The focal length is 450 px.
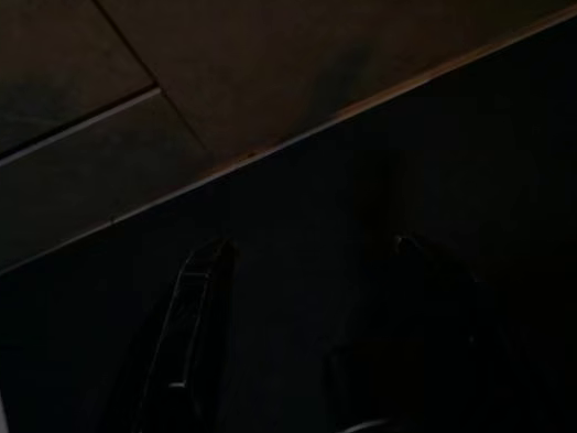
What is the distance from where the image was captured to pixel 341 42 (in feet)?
1.60

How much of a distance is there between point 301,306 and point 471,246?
0.29 metres

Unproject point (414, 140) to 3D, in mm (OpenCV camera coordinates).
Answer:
(213, -129, 757)

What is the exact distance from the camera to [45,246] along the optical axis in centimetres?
72.0

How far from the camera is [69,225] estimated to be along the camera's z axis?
25.86 inches

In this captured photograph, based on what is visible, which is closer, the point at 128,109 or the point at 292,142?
the point at 128,109

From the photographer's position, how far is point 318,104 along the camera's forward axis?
0.62m

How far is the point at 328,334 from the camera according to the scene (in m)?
0.72

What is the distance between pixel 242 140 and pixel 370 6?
0.26 meters

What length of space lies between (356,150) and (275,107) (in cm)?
23.6

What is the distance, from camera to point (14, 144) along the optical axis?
41.6cm

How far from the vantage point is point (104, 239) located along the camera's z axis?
0.78 meters

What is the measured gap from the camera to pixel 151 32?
352mm

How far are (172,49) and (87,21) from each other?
3.15 inches

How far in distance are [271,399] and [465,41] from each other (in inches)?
23.86

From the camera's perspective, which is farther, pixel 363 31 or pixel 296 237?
pixel 296 237

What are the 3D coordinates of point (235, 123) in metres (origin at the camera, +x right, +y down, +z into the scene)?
(-0.067, -0.118, 0.564)

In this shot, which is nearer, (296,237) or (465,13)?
(465,13)

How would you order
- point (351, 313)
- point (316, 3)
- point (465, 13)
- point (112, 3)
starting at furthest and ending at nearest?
point (351, 313) → point (465, 13) → point (316, 3) → point (112, 3)

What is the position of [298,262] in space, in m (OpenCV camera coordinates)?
(0.017, 0.074, 0.742)

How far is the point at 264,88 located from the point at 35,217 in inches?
13.49

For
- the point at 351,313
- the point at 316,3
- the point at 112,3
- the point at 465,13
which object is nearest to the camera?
the point at 112,3

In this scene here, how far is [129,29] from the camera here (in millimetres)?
338
